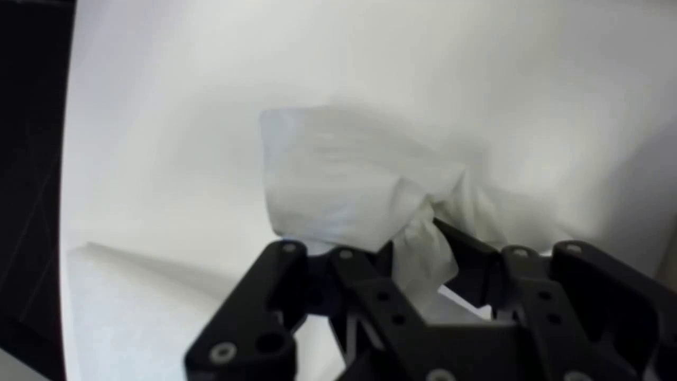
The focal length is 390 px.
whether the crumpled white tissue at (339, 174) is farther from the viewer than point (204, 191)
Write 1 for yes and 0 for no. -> 0
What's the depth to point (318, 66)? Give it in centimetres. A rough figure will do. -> 15 centimetres.
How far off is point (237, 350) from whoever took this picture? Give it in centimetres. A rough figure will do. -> 8 centimetres.
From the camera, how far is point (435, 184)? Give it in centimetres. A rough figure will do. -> 15 centimetres.
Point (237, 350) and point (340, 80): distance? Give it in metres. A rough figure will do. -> 0.11 metres.
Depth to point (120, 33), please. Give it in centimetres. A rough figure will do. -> 16 centimetres.
